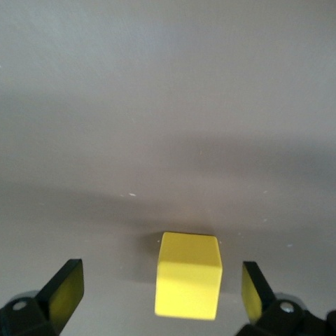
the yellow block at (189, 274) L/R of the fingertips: right
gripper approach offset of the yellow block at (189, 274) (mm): 36
